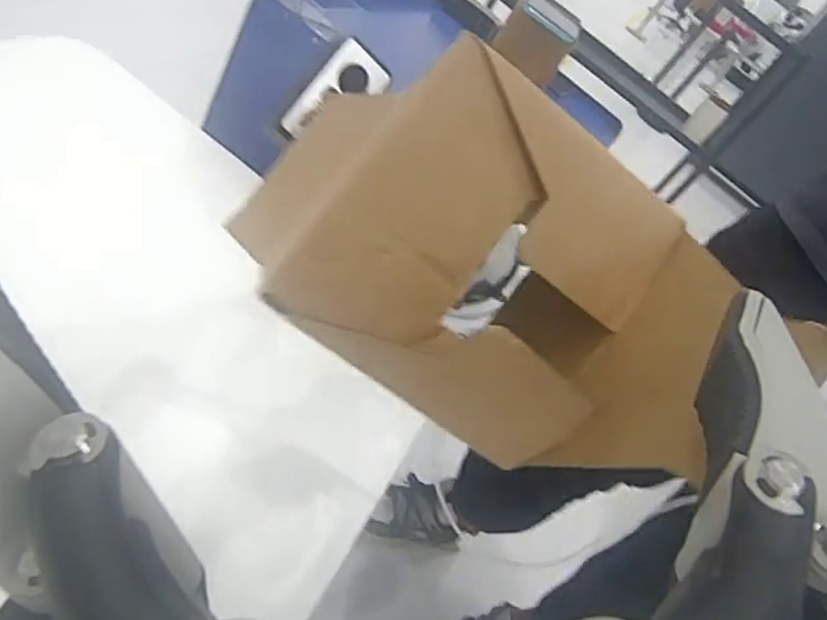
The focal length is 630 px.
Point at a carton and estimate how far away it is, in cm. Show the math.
Position in the image: (458, 235)
Edge pixels: (418, 409), (616, 159)
Size in pixels = √((616 - 418)² + (409 - 159)²) = 319 px
Actual size ≈ 8.5 cm
Distance from the camera = focal length × actual size / size in pixels = 630 × 8.5 / 319 = 16.8 cm
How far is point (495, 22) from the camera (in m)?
1.12
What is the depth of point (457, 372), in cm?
16.2
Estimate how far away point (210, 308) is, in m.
0.56
